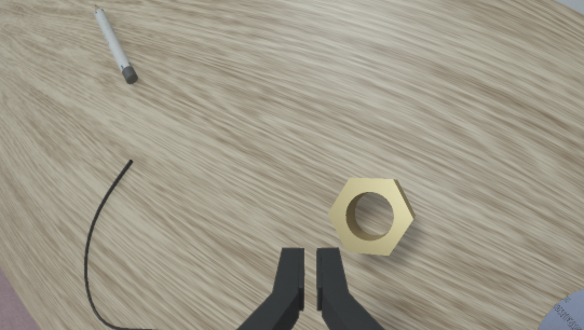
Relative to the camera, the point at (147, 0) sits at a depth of 10.9 inches.
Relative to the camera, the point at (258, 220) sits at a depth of 8.6 inches.
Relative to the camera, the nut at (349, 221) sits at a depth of 7.1 inches.
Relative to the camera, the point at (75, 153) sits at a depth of 12.2 inches.
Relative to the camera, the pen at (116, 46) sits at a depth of 10.9 inches.
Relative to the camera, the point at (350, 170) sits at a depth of 7.8 inches.
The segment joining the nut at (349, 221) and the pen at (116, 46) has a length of 9.9 inches.
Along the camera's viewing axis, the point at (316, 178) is 8.1 inches out.
